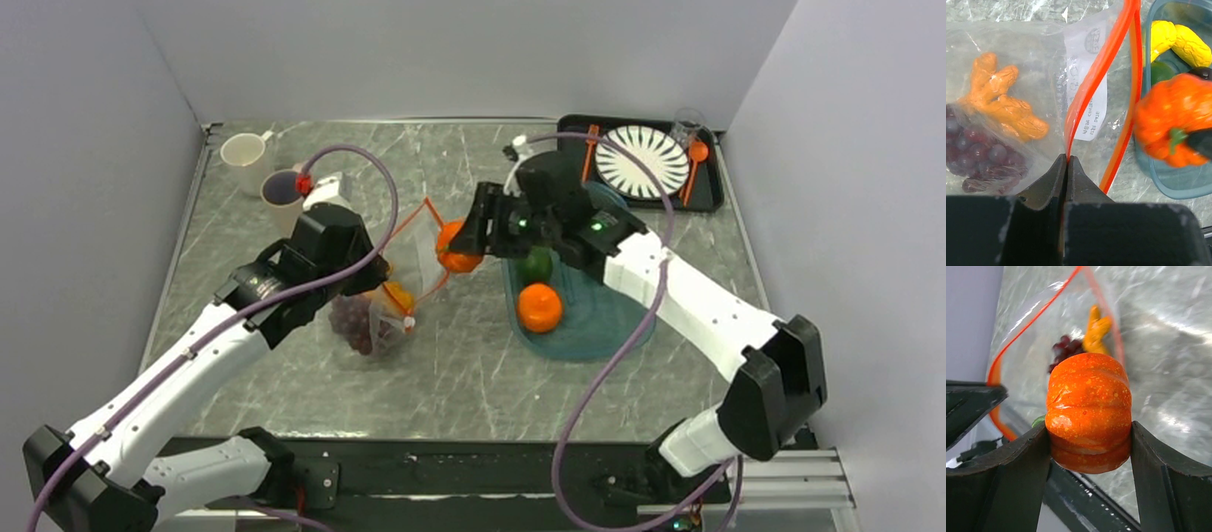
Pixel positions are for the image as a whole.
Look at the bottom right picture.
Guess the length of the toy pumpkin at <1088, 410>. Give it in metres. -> About 0.07 m
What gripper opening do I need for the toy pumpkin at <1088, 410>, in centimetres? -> About 5 cm
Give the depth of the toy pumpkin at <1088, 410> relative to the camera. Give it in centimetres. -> About 12 cm
